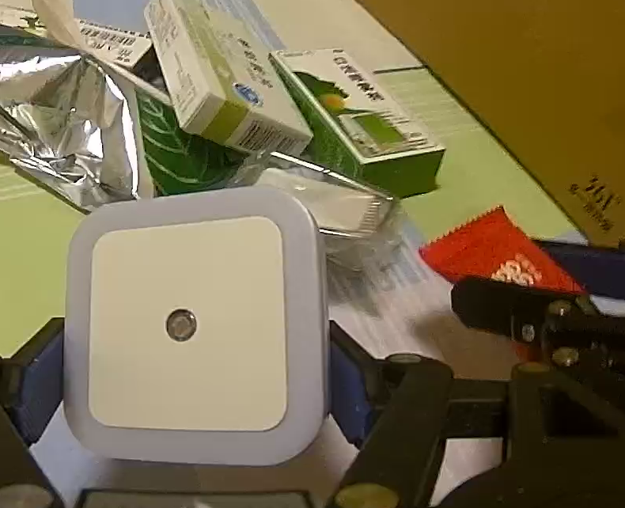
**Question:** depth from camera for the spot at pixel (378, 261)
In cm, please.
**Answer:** 26.5

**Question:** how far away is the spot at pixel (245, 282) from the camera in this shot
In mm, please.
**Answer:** 128

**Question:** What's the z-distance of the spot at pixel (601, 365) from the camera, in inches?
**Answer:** 5.4

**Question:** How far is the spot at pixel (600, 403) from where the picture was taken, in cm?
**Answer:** 8.8

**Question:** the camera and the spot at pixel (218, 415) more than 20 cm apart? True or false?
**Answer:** false

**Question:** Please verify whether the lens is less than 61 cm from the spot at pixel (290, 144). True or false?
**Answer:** true

